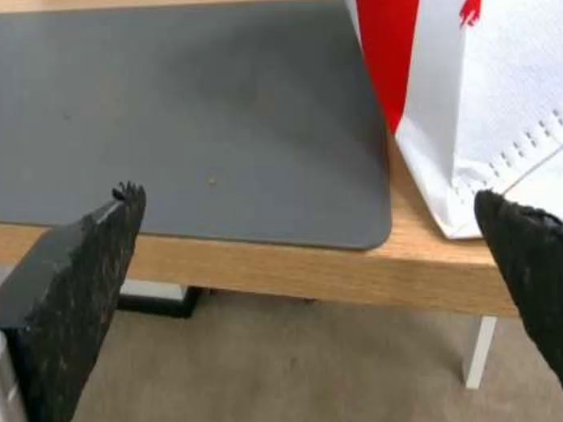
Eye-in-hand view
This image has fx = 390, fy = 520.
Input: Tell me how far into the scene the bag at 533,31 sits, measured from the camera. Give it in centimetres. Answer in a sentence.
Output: The bag at 533,31 appears at a camera distance of 15.8 cm.
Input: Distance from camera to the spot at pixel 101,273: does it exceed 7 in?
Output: no
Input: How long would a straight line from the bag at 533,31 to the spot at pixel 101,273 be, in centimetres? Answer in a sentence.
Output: Going straight from the bag at 533,31 to the spot at pixel 101,273 covers 17.3 cm.
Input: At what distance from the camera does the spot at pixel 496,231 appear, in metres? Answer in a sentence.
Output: Measured from the camera, the spot at pixel 496,231 is 0.113 m away.
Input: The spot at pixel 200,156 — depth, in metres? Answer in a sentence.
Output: The distance between the lens and the spot at pixel 200,156 is 0.272 m.
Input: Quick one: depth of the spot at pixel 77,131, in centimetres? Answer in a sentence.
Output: The depth of the spot at pixel 77,131 is 31.0 cm.
